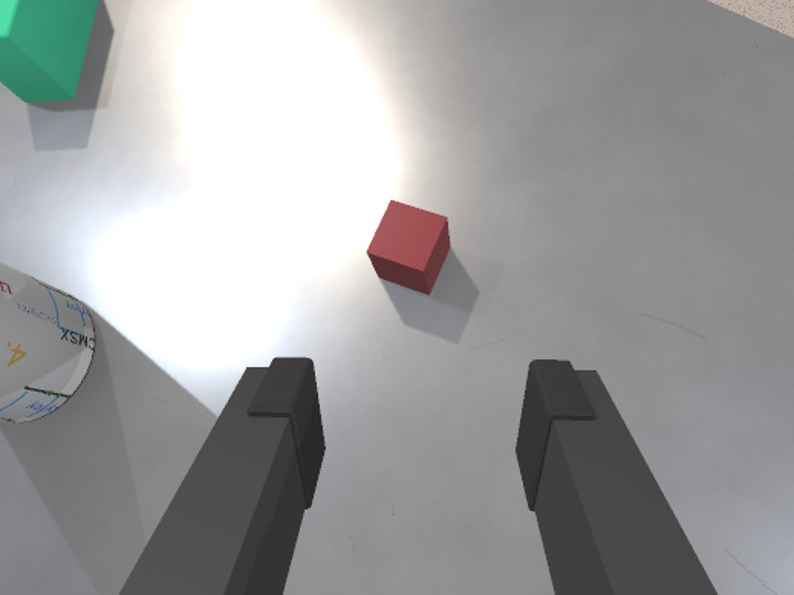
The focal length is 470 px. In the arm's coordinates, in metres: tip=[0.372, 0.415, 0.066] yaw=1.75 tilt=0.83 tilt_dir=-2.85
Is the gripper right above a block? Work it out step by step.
Block: pixel (410, 247)
Where the gripper would land, going straight down: (448, 443)
Offset right in the image ≈ -0.014 m
Offset up in the image ≈ 0.076 m
Image right, in the arm's axes = (cos(yaw), sin(yaw)) = (cos(1.75), sin(1.75)) = (-0.178, 0.984)
Image up, in the arm's axes = (-sin(yaw), cos(yaw)) = (-0.984, -0.178)
Move = offset right * image right + offset up * image up = -0.014 * (-0.178, 0.984) + 0.076 * (-0.984, -0.178) = (-0.072, -0.027) m
Goal = tip + move = (0.372, 0.415) + (-0.072, -0.027) = (0.300, 0.388) m
Length of the move = sqrt((-0.072)^2 + (-0.027)^2) = 0.077 m
Lined up (within 0.02 m)? 0.077 >= 0.02, so no
